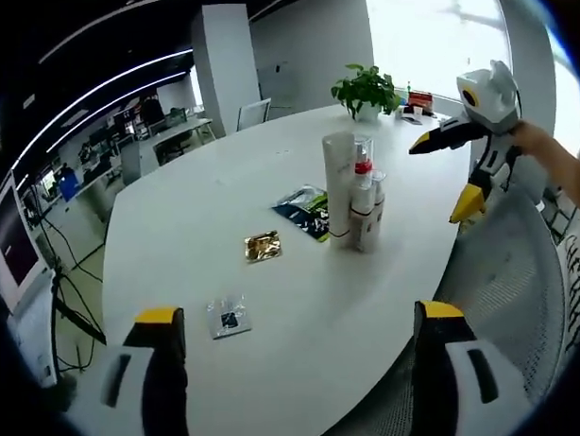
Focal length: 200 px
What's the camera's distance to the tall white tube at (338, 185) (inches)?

9.6

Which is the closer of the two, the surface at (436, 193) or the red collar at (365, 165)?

red collar at (365, 165)

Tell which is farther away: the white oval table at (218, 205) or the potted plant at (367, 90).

potted plant

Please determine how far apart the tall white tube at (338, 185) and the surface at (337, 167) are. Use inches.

1.0

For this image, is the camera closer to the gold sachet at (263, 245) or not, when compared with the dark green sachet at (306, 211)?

yes

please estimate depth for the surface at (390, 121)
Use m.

0.947

